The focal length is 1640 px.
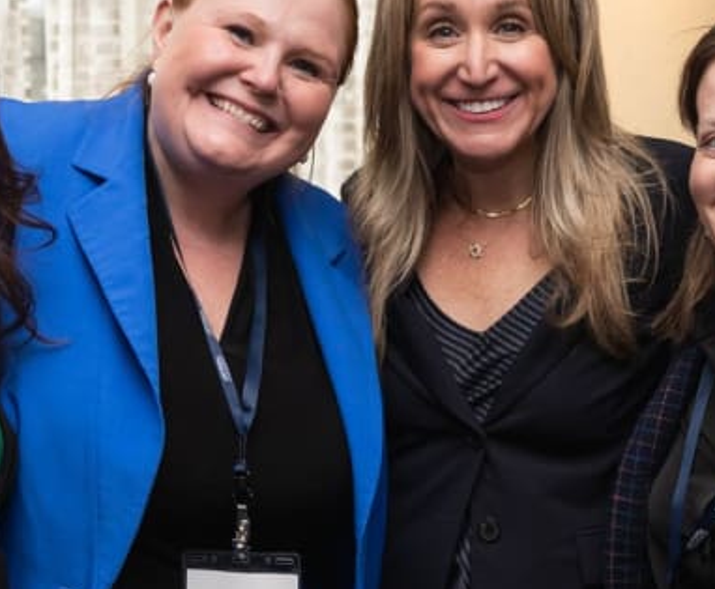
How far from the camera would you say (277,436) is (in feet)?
6.59

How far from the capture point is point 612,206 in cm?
224

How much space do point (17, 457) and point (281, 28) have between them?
2.05 feet

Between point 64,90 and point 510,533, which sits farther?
point 64,90

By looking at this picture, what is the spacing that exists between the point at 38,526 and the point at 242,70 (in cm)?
61

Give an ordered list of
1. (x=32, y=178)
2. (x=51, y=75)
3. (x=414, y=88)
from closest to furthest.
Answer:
(x=32, y=178)
(x=414, y=88)
(x=51, y=75)

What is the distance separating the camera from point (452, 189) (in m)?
2.41

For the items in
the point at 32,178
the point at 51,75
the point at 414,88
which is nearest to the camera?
the point at 32,178

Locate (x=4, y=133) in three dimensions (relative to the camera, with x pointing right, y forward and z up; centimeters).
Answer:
(-45, 210, 21)

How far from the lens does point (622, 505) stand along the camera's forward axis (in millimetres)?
2052

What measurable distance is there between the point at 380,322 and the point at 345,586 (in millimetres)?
364

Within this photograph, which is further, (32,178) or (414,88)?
(414,88)

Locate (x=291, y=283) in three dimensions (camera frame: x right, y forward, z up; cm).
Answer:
(-9, 217, 1)

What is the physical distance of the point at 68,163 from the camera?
2076mm

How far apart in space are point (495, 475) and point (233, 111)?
1.89 feet

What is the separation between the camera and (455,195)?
240cm

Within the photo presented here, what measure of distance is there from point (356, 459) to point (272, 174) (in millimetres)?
380

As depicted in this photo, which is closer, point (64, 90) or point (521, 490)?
point (521, 490)

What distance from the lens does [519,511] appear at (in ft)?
6.94

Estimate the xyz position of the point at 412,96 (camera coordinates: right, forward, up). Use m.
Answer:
(0.08, 2.34, 0.28)

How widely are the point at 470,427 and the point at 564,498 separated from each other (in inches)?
5.9

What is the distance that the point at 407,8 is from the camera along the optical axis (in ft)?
7.56

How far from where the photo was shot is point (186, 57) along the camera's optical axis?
2066 millimetres
